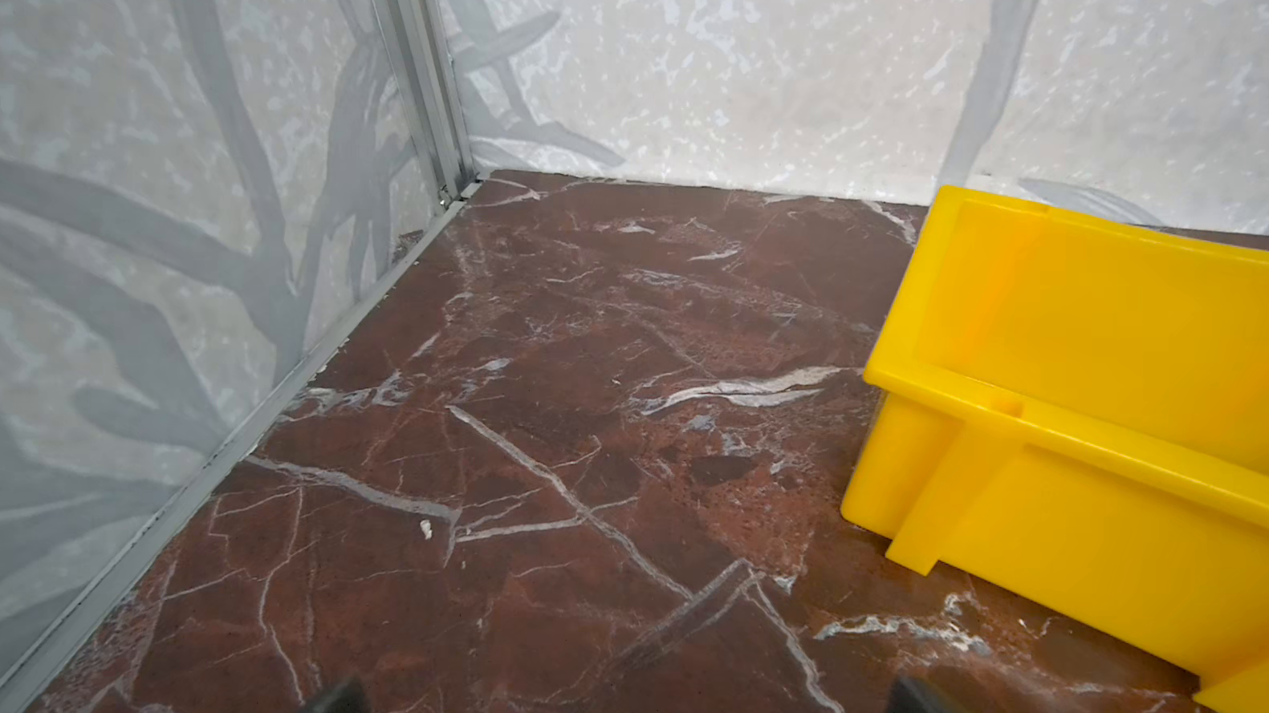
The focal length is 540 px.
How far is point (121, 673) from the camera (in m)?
0.179
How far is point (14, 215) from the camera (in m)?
0.210
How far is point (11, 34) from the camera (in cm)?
20.2
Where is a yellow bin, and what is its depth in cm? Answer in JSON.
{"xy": [1135, 442], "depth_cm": 13.0}
